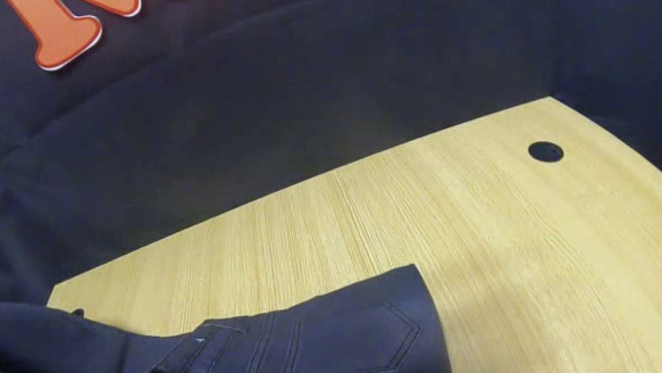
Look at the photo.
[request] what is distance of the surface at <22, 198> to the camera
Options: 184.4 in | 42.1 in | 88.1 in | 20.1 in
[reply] 20.1 in
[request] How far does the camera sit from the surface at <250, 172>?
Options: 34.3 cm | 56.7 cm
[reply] 56.7 cm
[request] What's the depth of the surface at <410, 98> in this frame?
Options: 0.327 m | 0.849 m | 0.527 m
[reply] 0.527 m
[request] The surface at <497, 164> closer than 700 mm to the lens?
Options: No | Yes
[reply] Yes
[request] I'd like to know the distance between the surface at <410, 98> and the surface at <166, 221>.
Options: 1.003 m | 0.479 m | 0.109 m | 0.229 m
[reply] 0.479 m
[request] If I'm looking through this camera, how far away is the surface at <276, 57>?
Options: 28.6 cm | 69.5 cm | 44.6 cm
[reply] 44.6 cm
